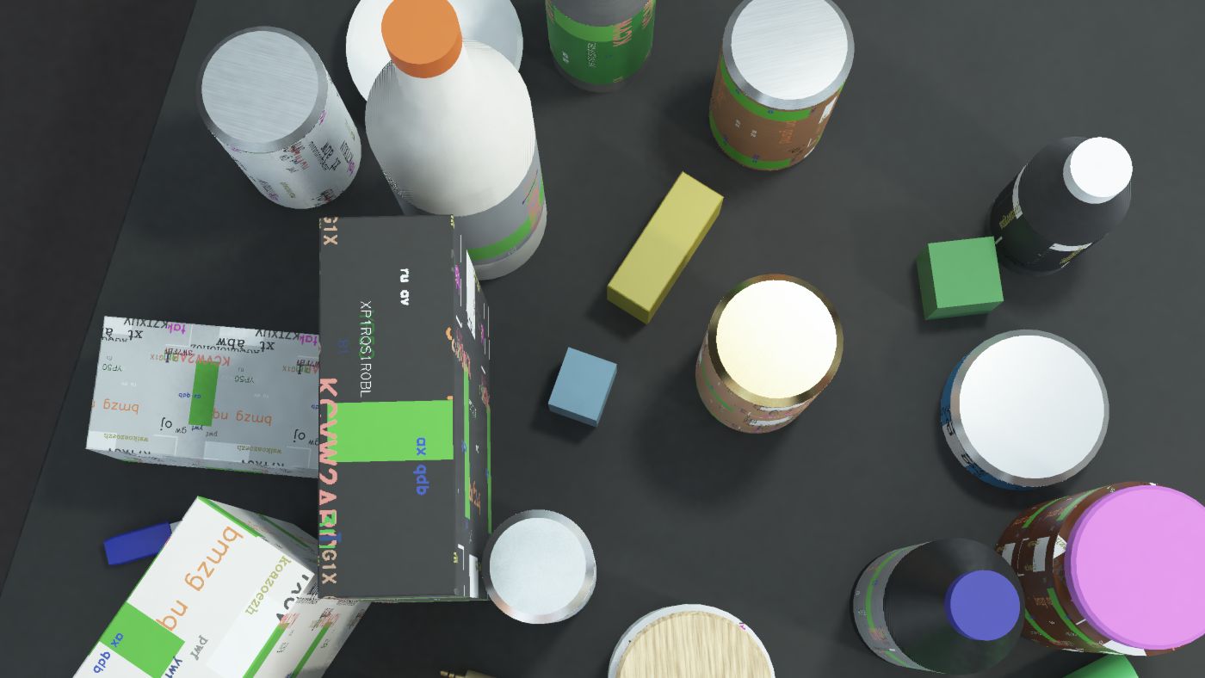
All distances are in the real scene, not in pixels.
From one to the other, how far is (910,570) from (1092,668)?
0.567 feet

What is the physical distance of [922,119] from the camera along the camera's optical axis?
94.1 centimetres

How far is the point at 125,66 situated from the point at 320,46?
485 mm

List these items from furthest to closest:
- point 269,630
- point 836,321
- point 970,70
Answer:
point 970,70, point 836,321, point 269,630

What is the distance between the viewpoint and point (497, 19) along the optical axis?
3.075ft

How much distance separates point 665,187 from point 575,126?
0.207ft

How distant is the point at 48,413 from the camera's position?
1406 millimetres

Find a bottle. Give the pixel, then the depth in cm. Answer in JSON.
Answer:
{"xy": [1059, 205], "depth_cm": 82.2}

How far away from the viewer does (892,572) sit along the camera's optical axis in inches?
30.92

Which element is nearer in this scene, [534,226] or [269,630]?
[269,630]

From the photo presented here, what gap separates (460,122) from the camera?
2.306ft

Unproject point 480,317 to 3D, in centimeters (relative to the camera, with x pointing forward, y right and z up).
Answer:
(85.9, -6.4, 1.1)

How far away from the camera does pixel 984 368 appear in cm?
88.1

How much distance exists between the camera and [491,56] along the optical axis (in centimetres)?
73.6

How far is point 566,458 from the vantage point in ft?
2.982

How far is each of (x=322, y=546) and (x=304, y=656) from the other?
4.97 inches

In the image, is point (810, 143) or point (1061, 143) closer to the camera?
point (1061, 143)

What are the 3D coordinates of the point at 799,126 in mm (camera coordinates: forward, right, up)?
(852, 102, 110)
